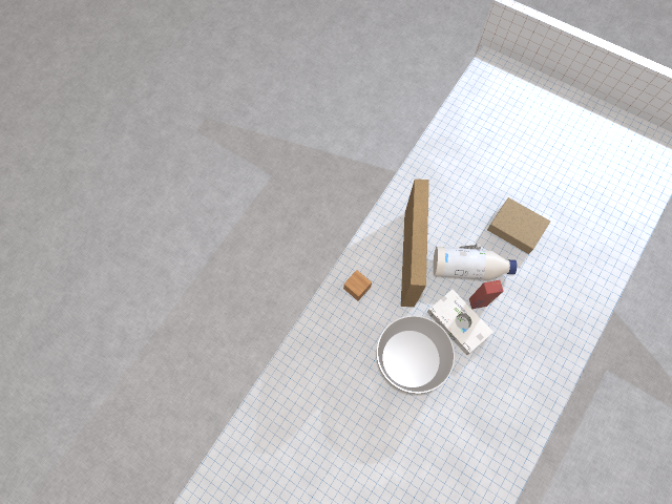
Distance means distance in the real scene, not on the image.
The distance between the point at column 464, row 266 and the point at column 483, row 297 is 3.4 inches.
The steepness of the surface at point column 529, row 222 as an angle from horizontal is 0°.
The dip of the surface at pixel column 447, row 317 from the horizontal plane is 1°.
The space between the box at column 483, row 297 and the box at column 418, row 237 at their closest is 4.4 inches.
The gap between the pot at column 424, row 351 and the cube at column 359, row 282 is 3.3 inches.
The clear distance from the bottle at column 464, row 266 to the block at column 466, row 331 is 1.0 inches.
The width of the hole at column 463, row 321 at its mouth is 1.3 inches.
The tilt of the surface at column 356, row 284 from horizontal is 1°.
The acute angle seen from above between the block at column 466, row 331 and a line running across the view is 50°.
